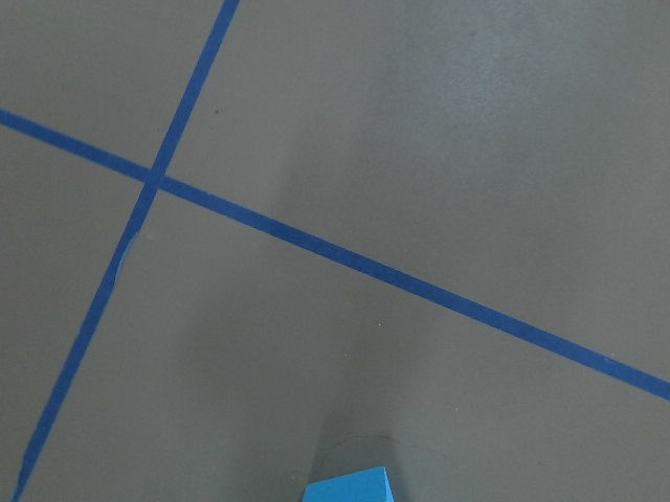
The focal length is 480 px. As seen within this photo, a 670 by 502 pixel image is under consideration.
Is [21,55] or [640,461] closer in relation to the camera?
[640,461]

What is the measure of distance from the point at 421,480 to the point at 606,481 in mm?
115

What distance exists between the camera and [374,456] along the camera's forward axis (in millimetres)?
306

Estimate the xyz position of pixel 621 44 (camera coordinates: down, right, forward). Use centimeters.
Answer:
(-13.5, 18.8, 31.6)

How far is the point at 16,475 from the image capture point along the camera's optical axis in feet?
1.03

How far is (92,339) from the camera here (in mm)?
319

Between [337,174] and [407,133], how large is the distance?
2.11 inches

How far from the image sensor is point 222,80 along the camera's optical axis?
0.33m

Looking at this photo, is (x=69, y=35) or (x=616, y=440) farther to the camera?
(x=69, y=35)

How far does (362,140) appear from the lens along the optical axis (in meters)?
0.32

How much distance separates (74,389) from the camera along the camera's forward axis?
1.039 feet

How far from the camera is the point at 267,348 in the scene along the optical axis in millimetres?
314

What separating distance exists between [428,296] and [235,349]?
0.13 metres

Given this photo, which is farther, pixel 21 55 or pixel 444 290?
pixel 21 55

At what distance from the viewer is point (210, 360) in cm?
31.5

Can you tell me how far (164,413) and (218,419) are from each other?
0.04 m

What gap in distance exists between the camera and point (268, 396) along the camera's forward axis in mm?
311

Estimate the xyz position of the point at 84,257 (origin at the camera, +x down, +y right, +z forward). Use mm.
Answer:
(6, -168, 322)

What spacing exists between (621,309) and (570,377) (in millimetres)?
54

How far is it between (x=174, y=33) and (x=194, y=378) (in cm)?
23.2

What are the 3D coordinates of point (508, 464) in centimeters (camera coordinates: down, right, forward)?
(13.5, 10.8, 30.2)
